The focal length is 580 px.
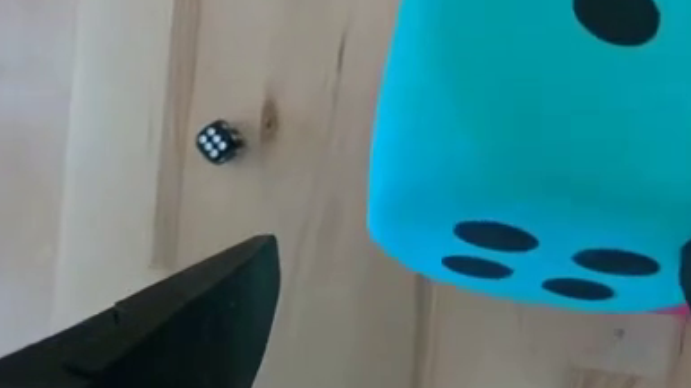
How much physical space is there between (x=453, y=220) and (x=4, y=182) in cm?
24.2

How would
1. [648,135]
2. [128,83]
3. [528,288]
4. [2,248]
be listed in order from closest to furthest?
[648,135] → [528,288] → [128,83] → [2,248]

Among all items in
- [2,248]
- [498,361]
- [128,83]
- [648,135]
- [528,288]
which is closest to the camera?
[648,135]

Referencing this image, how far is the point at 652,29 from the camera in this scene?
9.5cm

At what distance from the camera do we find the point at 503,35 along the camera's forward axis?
0.323 ft

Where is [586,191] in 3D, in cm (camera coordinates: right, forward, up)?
(4.2, 9.6, 0.0)

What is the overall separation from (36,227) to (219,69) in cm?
11.0

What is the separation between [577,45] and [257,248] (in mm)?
65

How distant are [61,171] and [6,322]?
74 millimetres

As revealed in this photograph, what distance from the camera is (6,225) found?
0.28 meters

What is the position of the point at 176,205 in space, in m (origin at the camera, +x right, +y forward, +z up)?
(-0.070, 0.261, -0.004)

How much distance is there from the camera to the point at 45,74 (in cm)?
27.1

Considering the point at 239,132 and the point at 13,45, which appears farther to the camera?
the point at 13,45

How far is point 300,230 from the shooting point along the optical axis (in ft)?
0.81

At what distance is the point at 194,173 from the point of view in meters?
0.26

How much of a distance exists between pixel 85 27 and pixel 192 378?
22.6 centimetres

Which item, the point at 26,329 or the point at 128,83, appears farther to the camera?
the point at 26,329

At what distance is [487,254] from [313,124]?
0.14 meters

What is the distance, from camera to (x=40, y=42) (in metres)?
0.27

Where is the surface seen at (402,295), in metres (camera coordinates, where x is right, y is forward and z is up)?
(0.024, 0.240, -0.041)

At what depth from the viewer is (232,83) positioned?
0.818ft

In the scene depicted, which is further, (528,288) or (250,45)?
(250,45)

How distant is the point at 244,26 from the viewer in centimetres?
24.6
